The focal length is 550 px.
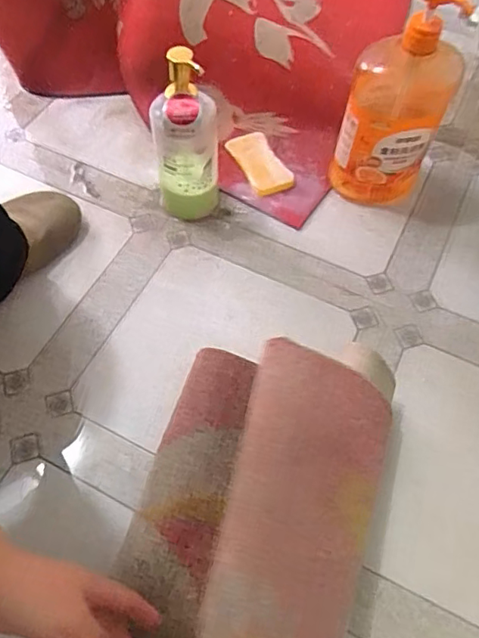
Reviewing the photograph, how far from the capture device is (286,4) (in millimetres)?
838

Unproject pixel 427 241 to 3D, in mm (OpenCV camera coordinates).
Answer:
(236, -99, 700)

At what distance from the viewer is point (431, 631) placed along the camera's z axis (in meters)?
0.486

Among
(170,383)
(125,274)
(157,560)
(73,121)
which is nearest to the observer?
(157,560)

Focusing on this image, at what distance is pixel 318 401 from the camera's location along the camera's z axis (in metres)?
0.471

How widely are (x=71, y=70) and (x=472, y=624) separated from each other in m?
0.861

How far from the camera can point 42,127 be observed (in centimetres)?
79.3

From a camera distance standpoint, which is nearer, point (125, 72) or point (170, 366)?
point (170, 366)

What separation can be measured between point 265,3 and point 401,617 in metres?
0.766

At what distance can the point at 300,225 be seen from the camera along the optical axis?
709 millimetres

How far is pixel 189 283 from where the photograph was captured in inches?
25.96

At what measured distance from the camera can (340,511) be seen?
456 millimetres

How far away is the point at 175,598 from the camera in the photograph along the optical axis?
1.557 ft

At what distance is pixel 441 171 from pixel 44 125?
0.573 m

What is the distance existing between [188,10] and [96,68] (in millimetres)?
171

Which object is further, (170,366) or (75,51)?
(75,51)

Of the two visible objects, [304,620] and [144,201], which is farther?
[144,201]

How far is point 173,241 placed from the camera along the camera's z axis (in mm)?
691

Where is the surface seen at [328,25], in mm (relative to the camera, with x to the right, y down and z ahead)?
(165, -552, 1019)

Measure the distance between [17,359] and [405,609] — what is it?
457 millimetres

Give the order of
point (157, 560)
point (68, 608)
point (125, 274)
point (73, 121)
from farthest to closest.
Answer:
point (73, 121)
point (125, 274)
point (157, 560)
point (68, 608)

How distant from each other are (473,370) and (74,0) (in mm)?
770

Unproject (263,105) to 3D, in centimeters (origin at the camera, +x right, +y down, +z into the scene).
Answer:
(3.4, -31.1, 79.4)
